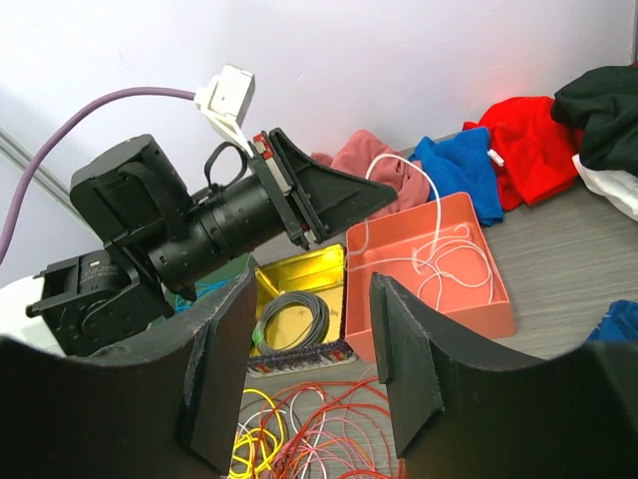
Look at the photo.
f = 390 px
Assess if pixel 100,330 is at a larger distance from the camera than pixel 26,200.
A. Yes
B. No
B
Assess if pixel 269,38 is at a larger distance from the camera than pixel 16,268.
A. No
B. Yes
A
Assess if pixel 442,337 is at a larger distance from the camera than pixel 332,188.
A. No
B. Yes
A
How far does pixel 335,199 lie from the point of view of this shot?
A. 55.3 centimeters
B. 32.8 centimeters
B
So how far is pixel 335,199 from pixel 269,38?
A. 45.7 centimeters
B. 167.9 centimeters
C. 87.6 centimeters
A
